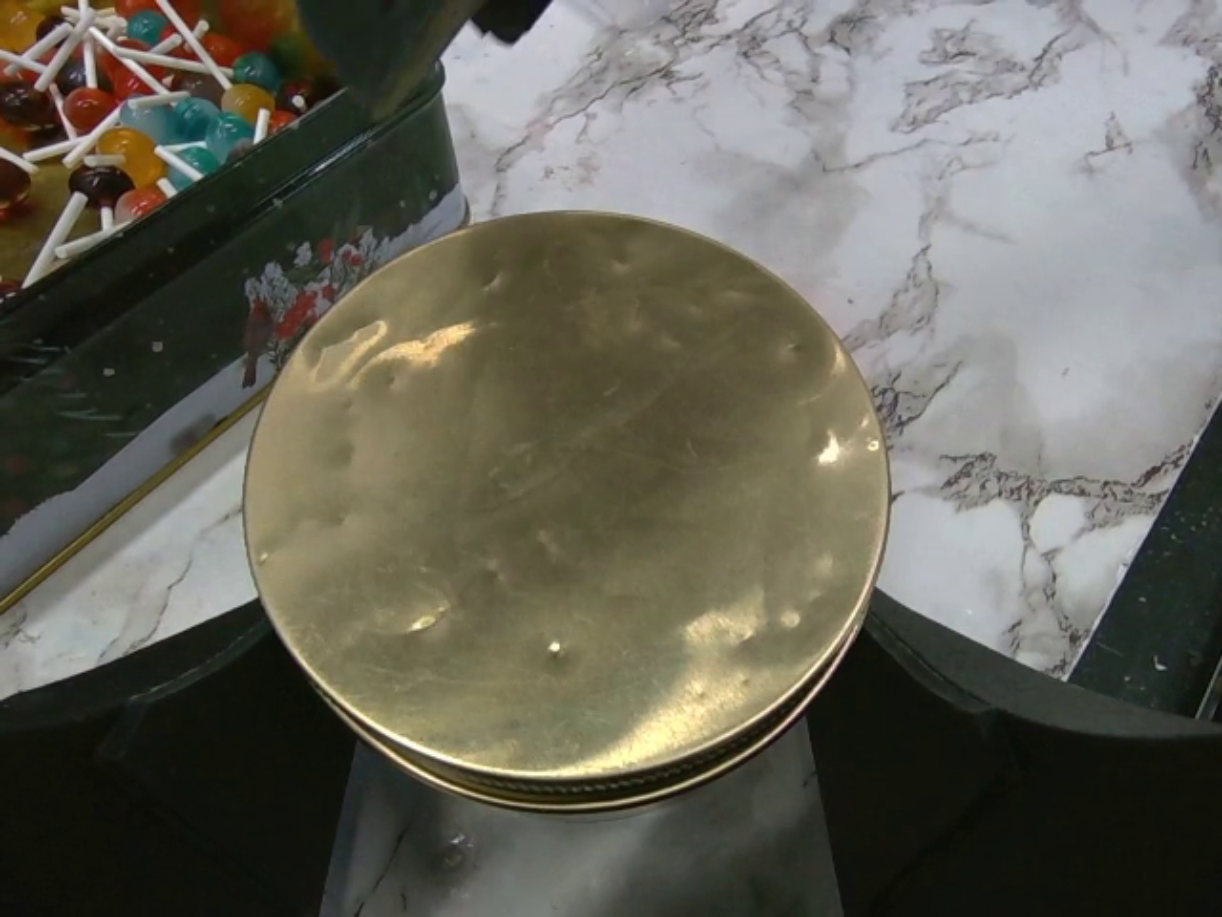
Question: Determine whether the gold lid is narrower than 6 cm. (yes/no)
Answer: No

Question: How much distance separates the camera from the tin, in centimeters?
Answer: The depth is 15 cm.

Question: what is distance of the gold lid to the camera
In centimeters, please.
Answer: Estimated at 9 cm.

